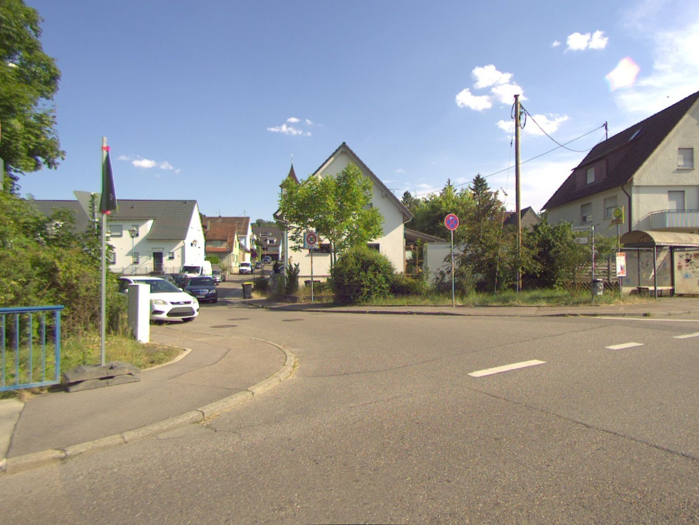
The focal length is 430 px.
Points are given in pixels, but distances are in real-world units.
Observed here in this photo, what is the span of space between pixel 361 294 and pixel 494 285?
20.2 ft

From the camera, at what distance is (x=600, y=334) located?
912 centimetres

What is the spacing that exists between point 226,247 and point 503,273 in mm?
67626

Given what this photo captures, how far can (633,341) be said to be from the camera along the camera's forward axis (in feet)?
27.8

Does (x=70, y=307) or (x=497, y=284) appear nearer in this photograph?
(x=70, y=307)

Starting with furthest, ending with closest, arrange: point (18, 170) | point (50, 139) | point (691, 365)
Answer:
1. point (50, 139)
2. point (18, 170)
3. point (691, 365)

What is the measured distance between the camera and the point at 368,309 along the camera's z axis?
16621 millimetres

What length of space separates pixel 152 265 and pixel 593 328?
4915 cm

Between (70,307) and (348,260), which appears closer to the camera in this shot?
(70,307)

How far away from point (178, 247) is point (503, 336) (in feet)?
155

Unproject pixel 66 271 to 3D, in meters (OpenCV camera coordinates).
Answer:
(-5.04, 0.16, 7.82)

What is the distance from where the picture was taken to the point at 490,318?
40.6 ft

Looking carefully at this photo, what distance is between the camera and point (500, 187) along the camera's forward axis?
63.0 ft

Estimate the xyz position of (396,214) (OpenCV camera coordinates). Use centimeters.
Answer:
(347, -341, 3173)

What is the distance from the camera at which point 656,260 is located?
1918 cm

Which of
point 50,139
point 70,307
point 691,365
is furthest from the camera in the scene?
point 50,139

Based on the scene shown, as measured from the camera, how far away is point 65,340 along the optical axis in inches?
309

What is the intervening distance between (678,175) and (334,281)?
921 inches

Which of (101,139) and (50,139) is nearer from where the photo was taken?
(101,139)

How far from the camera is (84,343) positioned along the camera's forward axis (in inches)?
301

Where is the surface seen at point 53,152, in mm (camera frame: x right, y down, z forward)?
(-9864, -3526, 14657)

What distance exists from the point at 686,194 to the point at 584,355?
26.8m

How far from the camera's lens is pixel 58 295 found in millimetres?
7993
